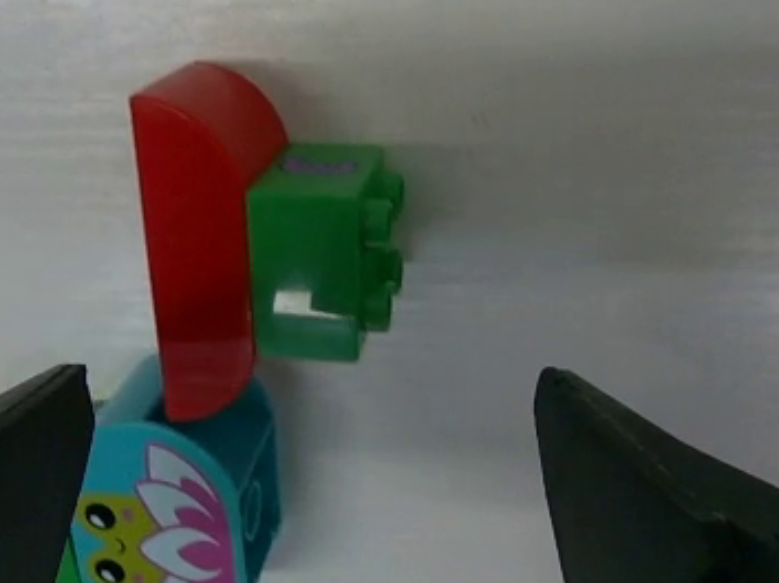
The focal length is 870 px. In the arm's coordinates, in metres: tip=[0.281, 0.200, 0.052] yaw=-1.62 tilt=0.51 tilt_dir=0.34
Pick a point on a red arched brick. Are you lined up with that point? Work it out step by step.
Red arched brick: pixel (197, 230)
Going straight down, the gripper lands at: (320, 369)
Offset right in the image: about -0.021 m
Offset up in the image: about 0.026 m
Image right, in the arm's axes = (cos(yaw), sin(yaw)) = (cos(-1.62), sin(-1.62)) = (-0.049, -0.999)
Image up, in the arm's axes = (-sin(yaw), cos(yaw)) = (0.999, -0.049)
Move = offset right * image right + offset up * image up = -0.021 * (-0.049, -0.999) + 0.026 * (0.999, -0.049) = (0.027, 0.020) m
New position = tip + move = (0.281, 0.200) + (0.027, 0.020) = (0.308, 0.220) m
Distance to move = sqrt(0.027^2 + 0.020^2) = 0.034 m
Lined up (within 0.02 m)? 0.034 >= 0.02, so no
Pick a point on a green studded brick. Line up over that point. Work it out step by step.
Green studded brick: pixel (325, 252)
Going straight down, the gripper lands at: (320, 369)
Offset right in the image: about 0.001 m
Offset up in the image: about 0.023 m
Image right, in the arm's axes = (cos(yaw), sin(yaw)) = (cos(-1.62), sin(-1.62)) = (-0.049, -0.999)
Image up, in the arm's axes = (-sin(yaw), cos(yaw)) = (0.999, -0.049)
Move = offset right * image right + offset up * image up = 0.001 * (-0.049, -0.999) + 0.023 * (0.999, -0.049) = (0.023, -0.002) m
New position = tip + move = (0.281, 0.200) + (0.023, -0.002) = (0.304, 0.198) m
Distance to move = sqrt(0.023^2 + (-0.002)^2) = 0.023 m
Lined up to begin with (within 0.02 m)? 0.023 >= 0.02, so no
